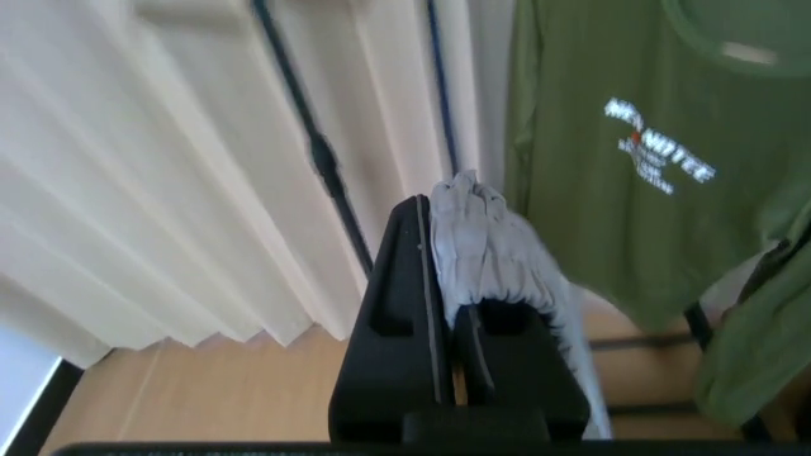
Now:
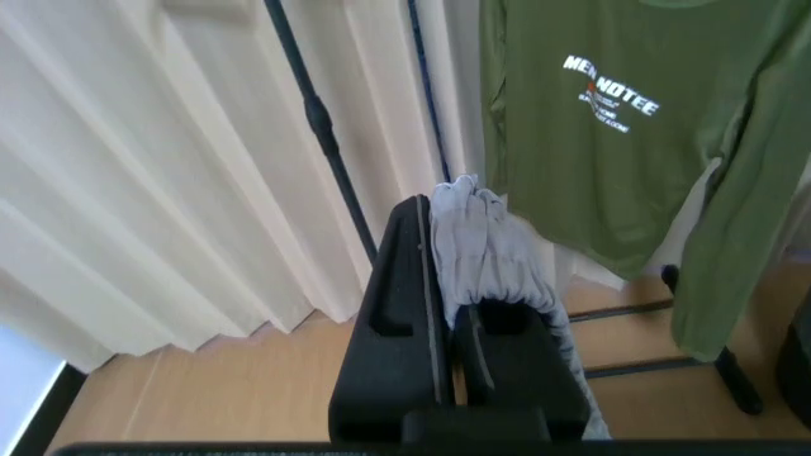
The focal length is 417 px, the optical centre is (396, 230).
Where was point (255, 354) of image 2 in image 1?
[253, 356]
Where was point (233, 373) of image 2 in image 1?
[231, 375]
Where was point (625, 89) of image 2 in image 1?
[675, 149]
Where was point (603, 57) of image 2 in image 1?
[655, 109]
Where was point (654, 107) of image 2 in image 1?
[708, 174]
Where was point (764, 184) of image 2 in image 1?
out of view
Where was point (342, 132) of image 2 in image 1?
[346, 151]
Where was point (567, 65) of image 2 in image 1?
[609, 111]
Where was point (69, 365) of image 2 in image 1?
[65, 361]
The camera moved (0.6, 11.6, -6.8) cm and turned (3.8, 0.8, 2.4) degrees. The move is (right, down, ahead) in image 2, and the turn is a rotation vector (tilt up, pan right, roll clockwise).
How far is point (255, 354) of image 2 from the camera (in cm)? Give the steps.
In image 1: (253, 356)
Lens distortion: small
Corrected for the turn = (253, 356) rotated by (-3.8, -0.8, -2.4) degrees = (249, 394)
Parallax in y = 394 - 354 = 40 px
Pixels from centre = 394 - 230 = 164 px
Depth = (focal length × move down - pixels from centre × move ahead) / parallax = (417 × 11.6 - 164 × (-6.8)) / 40 = (4837.2 - (-1115.2)) / 40 = 5952.4 / 40 = 148.8 cm
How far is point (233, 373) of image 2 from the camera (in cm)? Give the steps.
In image 1: (231, 375)
Lens distortion: small
Corrected for the turn = (231, 375) rotated by (-3.8, -0.8, -2.4) degrees = (227, 415)
Parallax in y = 415 - 373 = 42 px
Pixels from centre = 415 - 230 = 185 px
Depth = (focal length × move down - pixels from centre × move ahead) / parallax = (417 × 11.6 - 185 × (-6.8)) / 42 = (4837.2 - (-1258)) / 42 = 6095.2 / 42 = 145.1 cm
